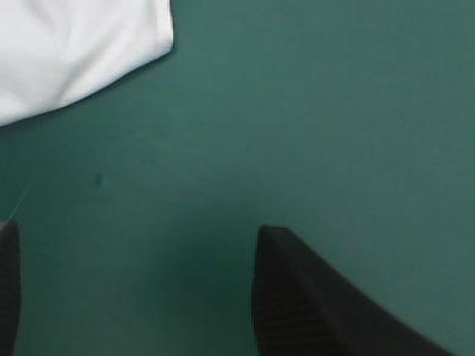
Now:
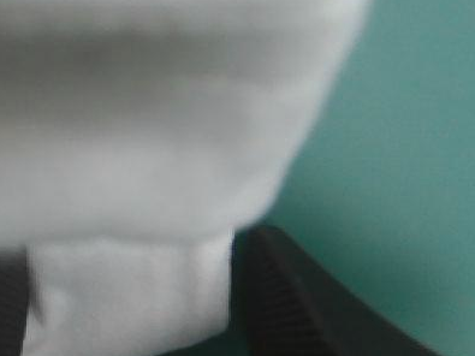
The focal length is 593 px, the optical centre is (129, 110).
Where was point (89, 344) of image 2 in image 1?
[113, 72]
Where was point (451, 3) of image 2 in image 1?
out of view
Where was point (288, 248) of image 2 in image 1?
on the gripper
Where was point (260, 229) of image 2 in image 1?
on the gripper
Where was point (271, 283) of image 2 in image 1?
on the gripper
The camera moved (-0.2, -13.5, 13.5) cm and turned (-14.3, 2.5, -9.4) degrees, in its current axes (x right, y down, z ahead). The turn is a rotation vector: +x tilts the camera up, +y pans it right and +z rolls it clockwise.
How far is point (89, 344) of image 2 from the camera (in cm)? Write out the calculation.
Match in image 1: (113, 72)
Lens distortion: small
With the camera's turn undone = (113, 72) rotated by (14.3, -2.5, 9.4) degrees = (105, -86)
Parallax in y = -86 - 344 = -430 px
Pixels from centre = -86 - 110 = -196 px
Depth = (focal length * move down - pixels from centre * move ahead) / parallax = (593 * (-13.5) - (-196) * 13.5) / (-430) = (-8005.5 - (-2646)) / (-430) = -5359.5 / (-430) = 12.5 cm
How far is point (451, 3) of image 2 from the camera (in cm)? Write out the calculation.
Match in image 1: out of view, so can't triangulate
Depth by eye: about 12.2 cm
